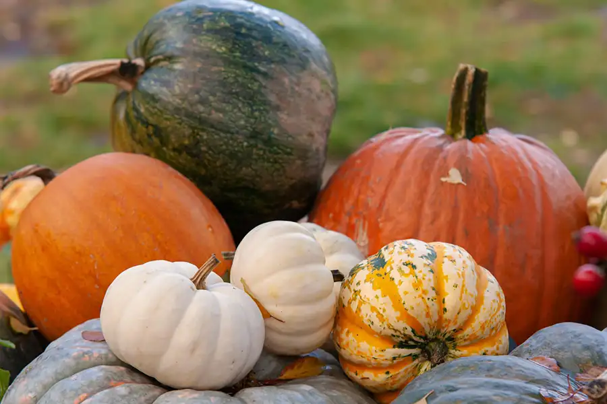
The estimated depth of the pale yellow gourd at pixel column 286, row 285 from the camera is 64.4cm.
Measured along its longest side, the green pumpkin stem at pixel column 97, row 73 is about 7.5cm.
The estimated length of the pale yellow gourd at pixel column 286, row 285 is 8.4cm.
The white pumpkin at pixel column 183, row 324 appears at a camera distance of 61.3cm.
